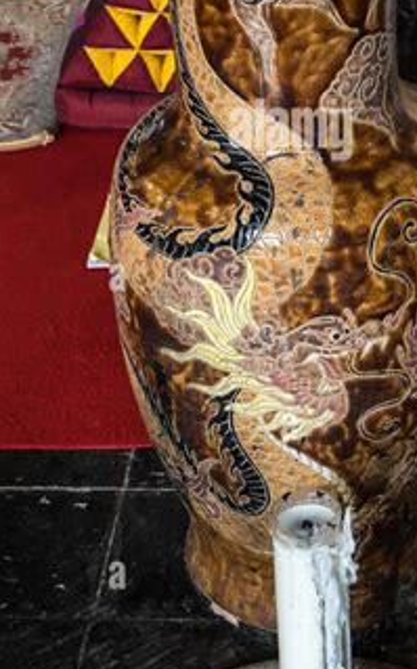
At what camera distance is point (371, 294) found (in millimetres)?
1741

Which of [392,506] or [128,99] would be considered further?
[128,99]

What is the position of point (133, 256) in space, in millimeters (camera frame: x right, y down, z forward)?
(-76, -79, 1814)

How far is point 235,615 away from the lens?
2062mm

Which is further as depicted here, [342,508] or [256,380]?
[256,380]

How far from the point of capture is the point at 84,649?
2.07m

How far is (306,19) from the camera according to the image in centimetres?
165

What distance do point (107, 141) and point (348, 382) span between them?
5.02ft

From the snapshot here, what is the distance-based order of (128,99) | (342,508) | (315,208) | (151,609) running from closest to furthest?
(342,508) < (315,208) < (151,609) < (128,99)

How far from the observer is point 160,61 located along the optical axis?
10.3 feet

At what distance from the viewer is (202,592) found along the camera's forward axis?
6.94 feet

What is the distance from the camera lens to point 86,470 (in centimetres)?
238

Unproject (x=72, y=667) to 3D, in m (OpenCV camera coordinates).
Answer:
(-0.15, 0.37, 2.04)

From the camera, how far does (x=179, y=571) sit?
2172 mm

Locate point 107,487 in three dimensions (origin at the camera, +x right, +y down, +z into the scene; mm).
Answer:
(-129, 196, 2340)

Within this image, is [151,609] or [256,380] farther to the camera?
[151,609]

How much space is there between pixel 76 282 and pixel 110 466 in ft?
1.62

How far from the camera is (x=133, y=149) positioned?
1.86m

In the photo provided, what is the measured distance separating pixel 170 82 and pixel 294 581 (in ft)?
6.03

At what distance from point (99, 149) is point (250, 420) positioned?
1.47 meters

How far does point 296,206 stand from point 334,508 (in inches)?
15.2

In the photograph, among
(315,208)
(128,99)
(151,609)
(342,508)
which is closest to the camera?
(342,508)

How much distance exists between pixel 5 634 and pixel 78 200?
109 centimetres
